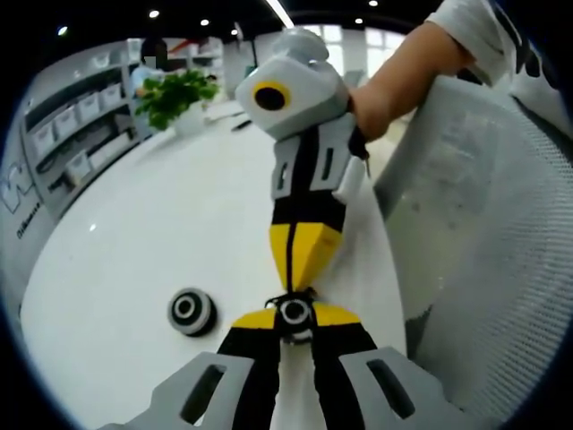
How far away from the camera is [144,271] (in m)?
0.174

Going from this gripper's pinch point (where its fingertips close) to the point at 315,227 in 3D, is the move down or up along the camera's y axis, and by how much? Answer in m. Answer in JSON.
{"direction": "up", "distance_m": 0.054}

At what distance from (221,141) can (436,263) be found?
49.94 inches

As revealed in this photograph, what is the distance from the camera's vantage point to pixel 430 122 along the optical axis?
16.0cm

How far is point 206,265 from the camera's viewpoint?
7.03 inches

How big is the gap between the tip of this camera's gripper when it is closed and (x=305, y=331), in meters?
0.018

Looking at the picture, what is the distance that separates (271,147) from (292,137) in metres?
0.254

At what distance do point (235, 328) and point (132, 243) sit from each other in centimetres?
25.3

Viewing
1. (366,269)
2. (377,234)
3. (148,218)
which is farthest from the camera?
(148,218)

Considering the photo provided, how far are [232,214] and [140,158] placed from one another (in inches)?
28.44

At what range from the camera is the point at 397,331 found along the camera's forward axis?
11.4 centimetres

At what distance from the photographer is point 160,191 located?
0.315 m

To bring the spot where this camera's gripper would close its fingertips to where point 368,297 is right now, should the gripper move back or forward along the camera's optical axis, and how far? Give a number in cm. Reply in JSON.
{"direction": "forward", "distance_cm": 2.4}

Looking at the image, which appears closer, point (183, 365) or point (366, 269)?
point (183, 365)

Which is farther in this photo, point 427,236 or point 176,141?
point 427,236

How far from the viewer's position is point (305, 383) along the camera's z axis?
9.5 centimetres

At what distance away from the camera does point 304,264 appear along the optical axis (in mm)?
118

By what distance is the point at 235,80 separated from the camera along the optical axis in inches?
147.55

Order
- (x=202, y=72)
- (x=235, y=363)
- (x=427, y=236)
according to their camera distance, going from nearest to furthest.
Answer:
1. (x=235, y=363)
2. (x=202, y=72)
3. (x=427, y=236)

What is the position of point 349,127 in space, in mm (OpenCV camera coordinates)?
(40, -63, 115)

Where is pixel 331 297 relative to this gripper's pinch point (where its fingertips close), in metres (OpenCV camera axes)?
(0.029, 0.005, 0.029)

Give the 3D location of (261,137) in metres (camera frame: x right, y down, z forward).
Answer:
(-0.076, -0.210, 0.449)

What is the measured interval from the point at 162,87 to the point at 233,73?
15.171 ft

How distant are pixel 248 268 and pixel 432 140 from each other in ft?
0.823

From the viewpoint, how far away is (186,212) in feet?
0.818

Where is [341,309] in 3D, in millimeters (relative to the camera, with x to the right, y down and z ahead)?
(28, 50, 96)

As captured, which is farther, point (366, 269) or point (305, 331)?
point (366, 269)
